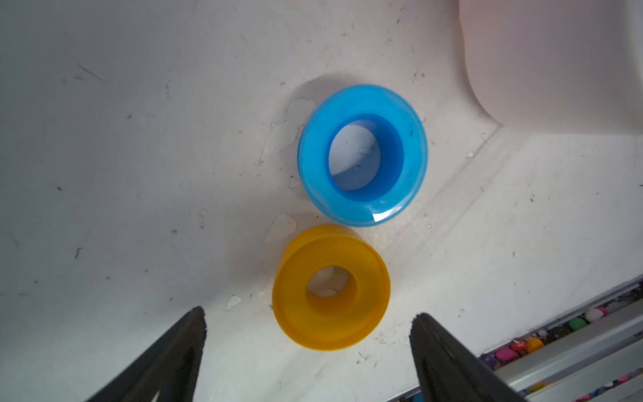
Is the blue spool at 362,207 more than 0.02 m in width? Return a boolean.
true

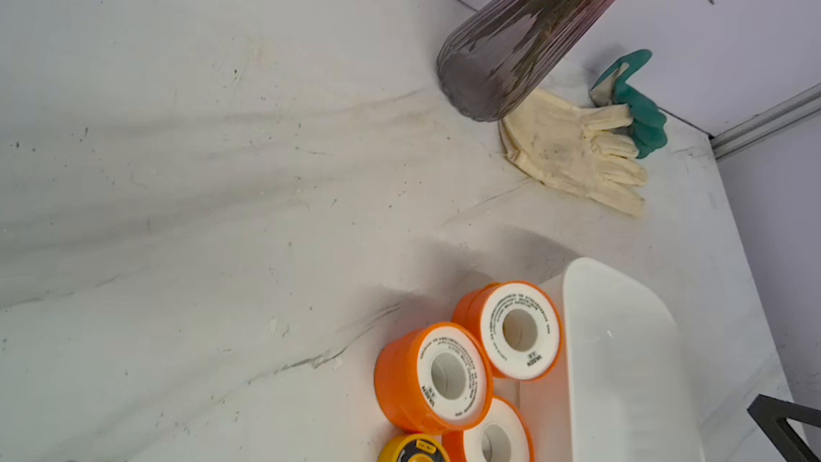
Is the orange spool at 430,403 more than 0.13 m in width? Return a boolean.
false

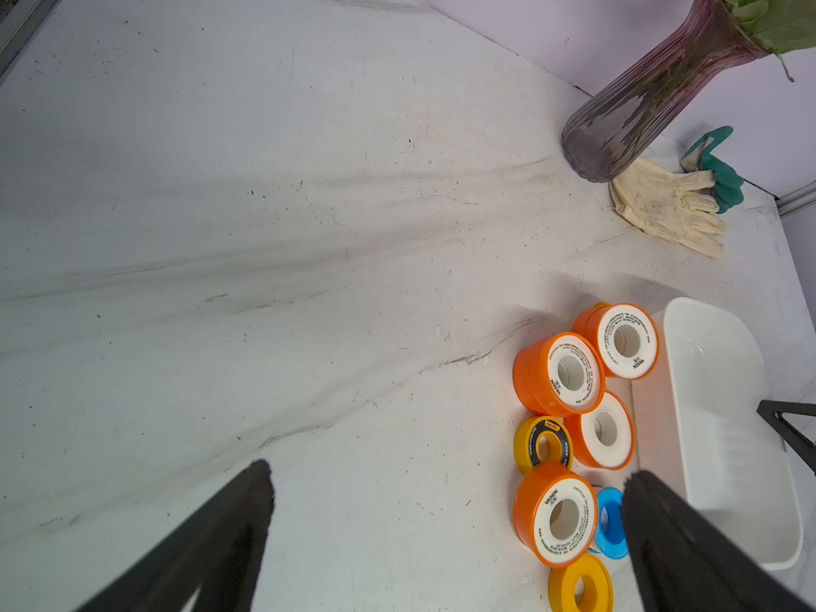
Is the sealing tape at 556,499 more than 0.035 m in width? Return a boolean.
true

